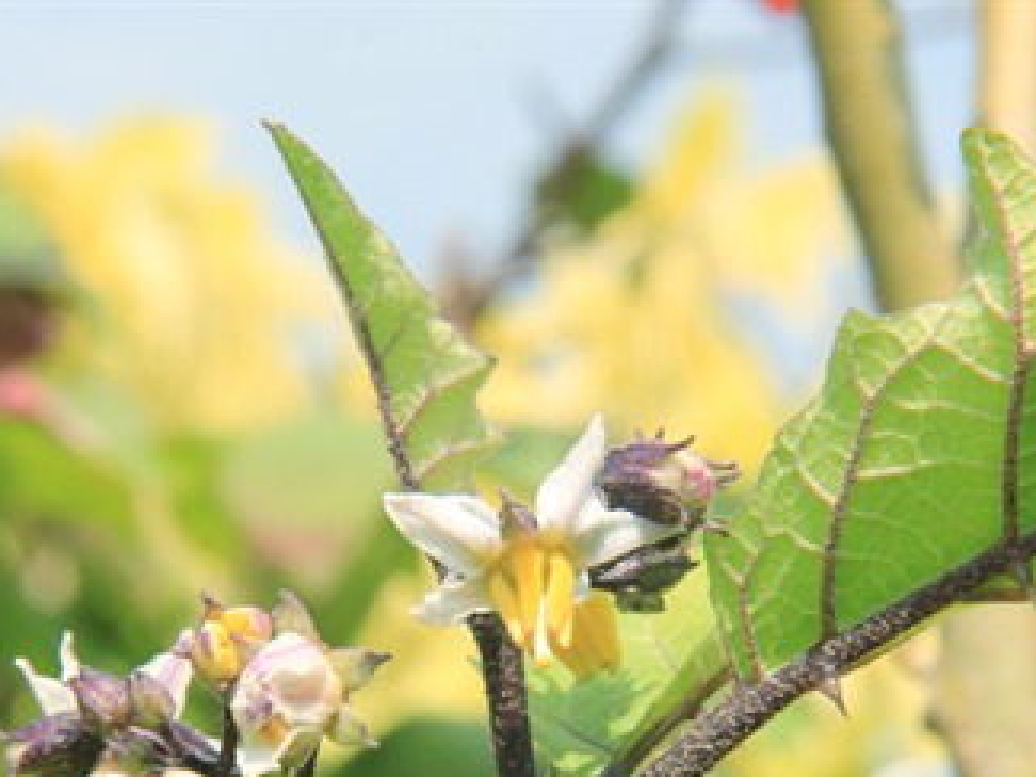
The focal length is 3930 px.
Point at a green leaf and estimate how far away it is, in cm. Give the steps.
Location: (398, 337)
Edge pixels: (286, 129), (468, 481)
Apparent span = sqrt((468 - 286)^2 + (481 - 129)^2) = 396 px
Real span: about 3.2 cm
Distance = focal length * real span / apparent span = 3930 * 3.2 / 396 = 31.8 cm
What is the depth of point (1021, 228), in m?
0.300
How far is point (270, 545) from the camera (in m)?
0.698
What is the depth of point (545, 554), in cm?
31.1
